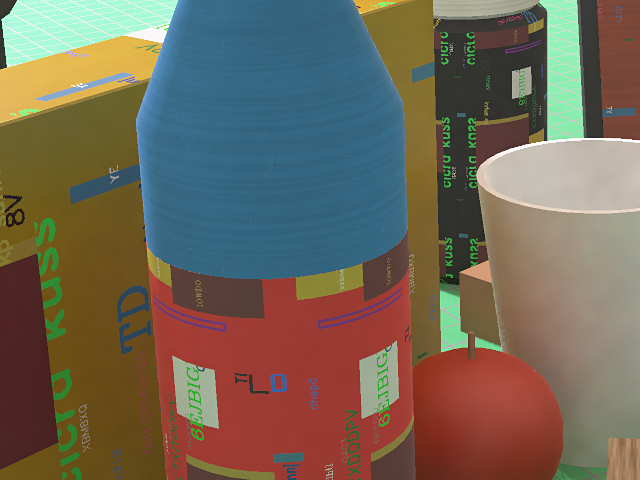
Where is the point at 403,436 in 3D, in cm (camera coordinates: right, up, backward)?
(2.5, -5.8, -51.2)

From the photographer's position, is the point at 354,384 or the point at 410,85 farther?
the point at 410,85

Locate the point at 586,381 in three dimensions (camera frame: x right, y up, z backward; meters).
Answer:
(0.101, -0.053, -0.657)

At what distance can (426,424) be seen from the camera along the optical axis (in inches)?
24.14

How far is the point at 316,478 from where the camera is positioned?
49.3 centimetres

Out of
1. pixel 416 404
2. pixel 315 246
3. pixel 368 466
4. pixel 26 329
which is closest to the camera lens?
pixel 315 246

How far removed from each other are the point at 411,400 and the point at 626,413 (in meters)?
0.173

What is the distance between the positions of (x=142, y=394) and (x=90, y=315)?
0.040 metres

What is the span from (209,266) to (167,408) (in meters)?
0.056

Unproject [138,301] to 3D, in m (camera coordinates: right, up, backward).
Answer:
(-0.060, -0.020, -0.574)

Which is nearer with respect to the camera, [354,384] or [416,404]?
[354,384]

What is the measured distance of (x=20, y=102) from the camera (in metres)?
0.538

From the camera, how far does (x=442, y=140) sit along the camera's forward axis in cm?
82.4

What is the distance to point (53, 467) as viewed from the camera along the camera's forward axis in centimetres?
56.1

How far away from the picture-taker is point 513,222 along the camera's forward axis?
0.642m

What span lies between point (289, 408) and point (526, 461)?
0.504 ft

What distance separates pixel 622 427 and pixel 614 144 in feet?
0.380

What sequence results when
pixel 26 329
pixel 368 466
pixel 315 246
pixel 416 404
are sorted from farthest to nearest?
pixel 416 404
pixel 26 329
pixel 368 466
pixel 315 246

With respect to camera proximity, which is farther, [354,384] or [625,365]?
[625,365]

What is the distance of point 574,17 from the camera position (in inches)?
53.28

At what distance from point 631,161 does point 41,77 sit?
25.6 centimetres

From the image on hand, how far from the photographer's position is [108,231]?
0.558 metres

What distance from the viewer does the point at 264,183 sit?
0.461 meters
